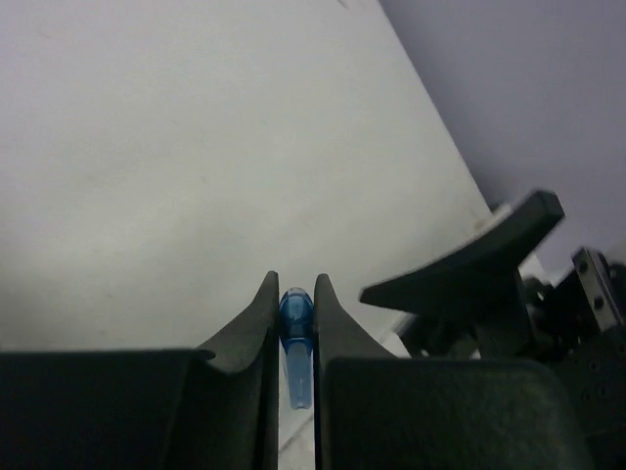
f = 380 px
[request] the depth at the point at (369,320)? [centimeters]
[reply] 46.8 centimeters.
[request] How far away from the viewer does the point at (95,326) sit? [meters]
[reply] 0.317 meters.
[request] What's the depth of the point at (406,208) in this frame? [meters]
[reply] 0.556 meters.
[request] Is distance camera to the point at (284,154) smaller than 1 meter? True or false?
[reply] True.
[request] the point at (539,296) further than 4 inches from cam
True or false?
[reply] True.
